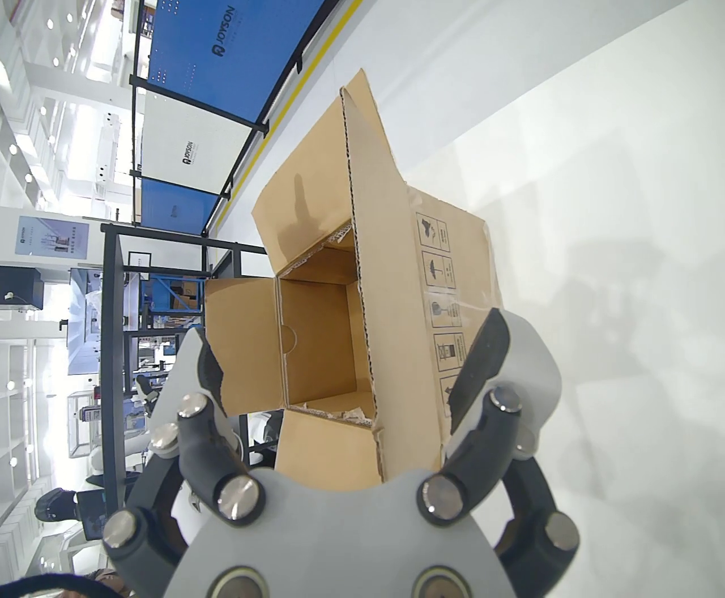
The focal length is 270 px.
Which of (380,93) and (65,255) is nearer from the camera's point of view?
(380,93)

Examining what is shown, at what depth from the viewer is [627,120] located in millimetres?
232

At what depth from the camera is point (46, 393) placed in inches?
140.07

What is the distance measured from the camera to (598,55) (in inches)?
9.57

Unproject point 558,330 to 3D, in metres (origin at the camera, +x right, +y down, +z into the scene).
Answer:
(0.227, 0.036, 0.288)

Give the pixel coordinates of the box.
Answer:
(391, 243)

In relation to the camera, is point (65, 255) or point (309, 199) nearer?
point (309, 199)

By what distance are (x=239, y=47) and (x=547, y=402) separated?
2.64 m

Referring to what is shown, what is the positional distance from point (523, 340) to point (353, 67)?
2.14 metres

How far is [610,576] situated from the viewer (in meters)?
0.23

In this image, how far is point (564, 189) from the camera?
28.1 centimetres

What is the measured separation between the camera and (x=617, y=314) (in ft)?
0.81

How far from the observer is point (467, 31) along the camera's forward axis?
1.01m

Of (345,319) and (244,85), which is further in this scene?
(244,85)

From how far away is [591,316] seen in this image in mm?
263

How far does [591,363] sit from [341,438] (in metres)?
0.28

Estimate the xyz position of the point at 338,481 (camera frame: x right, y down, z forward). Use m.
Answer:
(-0.013, 0.207, 0.308)

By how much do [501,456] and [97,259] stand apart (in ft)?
12.62
